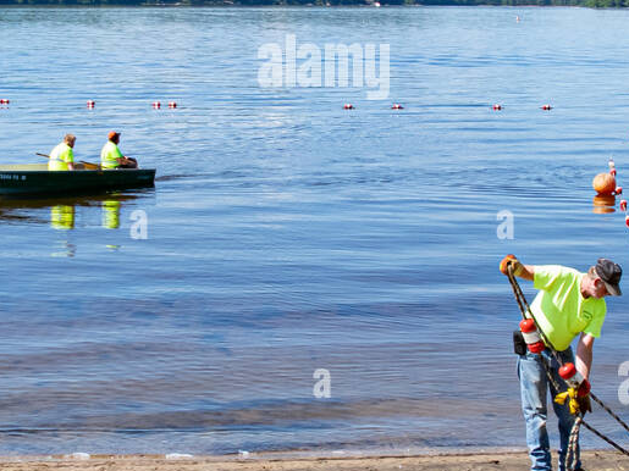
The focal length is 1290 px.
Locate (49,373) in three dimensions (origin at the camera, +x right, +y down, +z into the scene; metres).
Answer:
(-3.57, 1.86, 17.64)

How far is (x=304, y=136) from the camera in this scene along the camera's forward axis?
164 feet

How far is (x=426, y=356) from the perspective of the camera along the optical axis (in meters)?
18.4

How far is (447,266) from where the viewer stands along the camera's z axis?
2488cm

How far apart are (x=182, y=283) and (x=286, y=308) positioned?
112 inches

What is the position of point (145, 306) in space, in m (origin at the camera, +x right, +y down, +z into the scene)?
(-2.82, 1.18, 21.77)

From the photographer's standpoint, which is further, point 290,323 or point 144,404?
point 290,323

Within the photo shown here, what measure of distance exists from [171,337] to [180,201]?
14779 mm

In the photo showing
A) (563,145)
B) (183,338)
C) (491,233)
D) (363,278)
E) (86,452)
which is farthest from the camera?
(563,145)

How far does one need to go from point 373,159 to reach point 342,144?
14.8ft

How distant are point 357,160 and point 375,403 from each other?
26.4 metres

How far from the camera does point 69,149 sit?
34290 mm

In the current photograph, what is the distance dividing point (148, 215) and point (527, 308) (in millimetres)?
20753

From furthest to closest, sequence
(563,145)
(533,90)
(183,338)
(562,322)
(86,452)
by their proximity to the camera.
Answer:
(533,90)
(563,145)
(183,338)
(86,452)
(562,322)

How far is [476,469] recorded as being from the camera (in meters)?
13.6

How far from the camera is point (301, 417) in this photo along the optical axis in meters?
15.8

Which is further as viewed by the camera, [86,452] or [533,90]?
[533,90]

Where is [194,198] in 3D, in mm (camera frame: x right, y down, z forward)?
(-3216, -1008, 34722)

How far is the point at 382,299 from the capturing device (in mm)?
22042

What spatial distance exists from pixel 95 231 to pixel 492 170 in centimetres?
1473

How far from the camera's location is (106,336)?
1971 centimetres

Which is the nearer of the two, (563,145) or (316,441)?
(316,441)

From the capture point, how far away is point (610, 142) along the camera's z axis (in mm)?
49046
